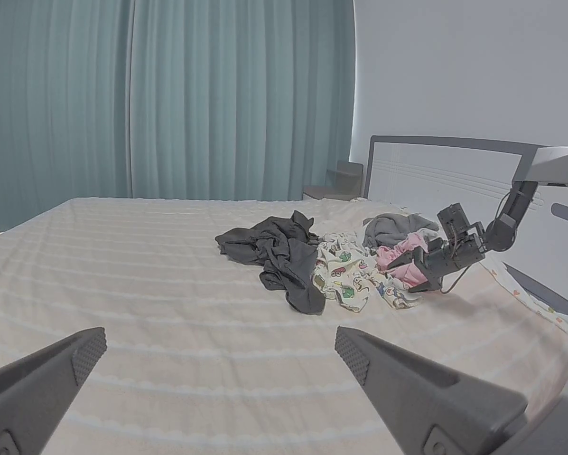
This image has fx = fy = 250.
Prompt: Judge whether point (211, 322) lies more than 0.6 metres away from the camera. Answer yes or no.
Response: no

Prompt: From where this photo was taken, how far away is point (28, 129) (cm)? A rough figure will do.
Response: 111 centimetres

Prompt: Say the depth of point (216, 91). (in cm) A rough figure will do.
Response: 149 centimetres

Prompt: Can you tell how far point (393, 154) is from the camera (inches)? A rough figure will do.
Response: 57 inches

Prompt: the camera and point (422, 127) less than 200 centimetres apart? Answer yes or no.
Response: yes

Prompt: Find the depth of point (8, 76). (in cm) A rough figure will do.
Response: 89 centimetres

